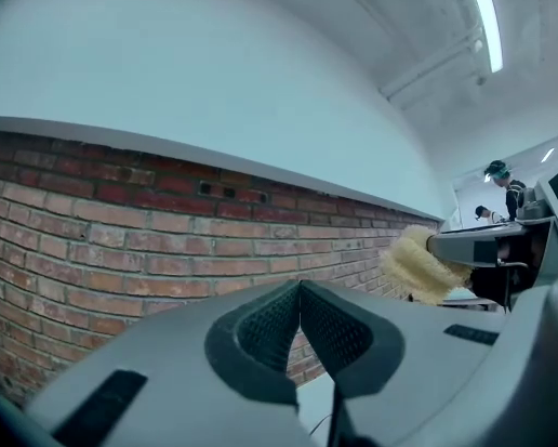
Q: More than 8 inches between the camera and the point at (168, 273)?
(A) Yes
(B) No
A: A
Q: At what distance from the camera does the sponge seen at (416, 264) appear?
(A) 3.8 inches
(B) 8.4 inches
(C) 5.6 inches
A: C
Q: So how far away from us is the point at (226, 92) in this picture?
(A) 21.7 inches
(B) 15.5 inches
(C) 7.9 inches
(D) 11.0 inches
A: B
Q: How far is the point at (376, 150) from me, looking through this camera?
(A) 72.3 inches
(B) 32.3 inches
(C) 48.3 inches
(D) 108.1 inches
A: B
